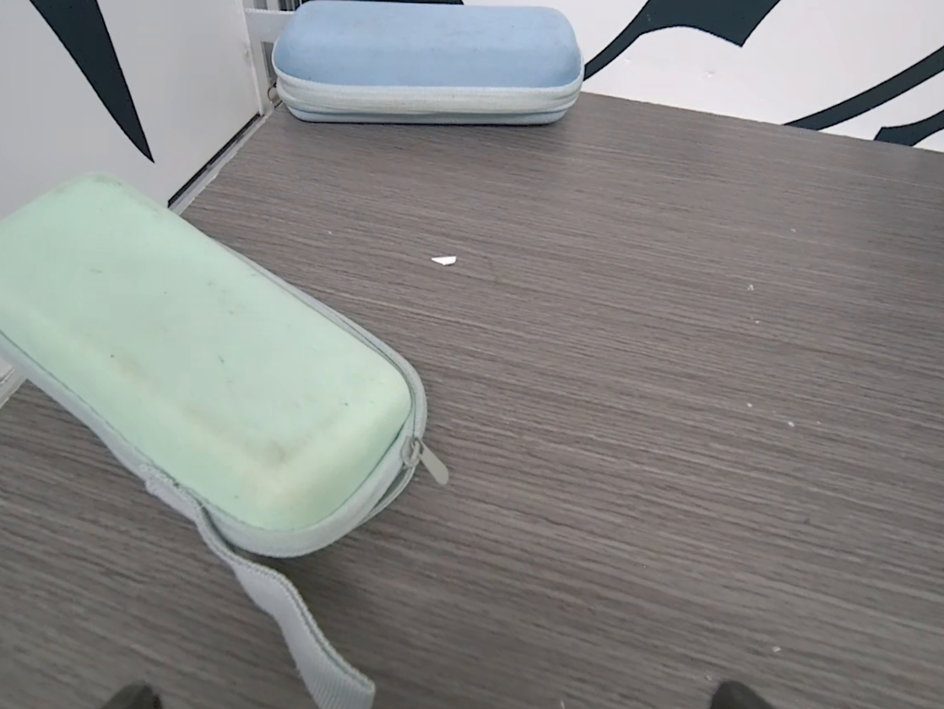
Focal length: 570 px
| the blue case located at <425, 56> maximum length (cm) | 18 |
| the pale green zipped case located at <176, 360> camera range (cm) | 17 |
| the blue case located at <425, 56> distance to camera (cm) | 31 |
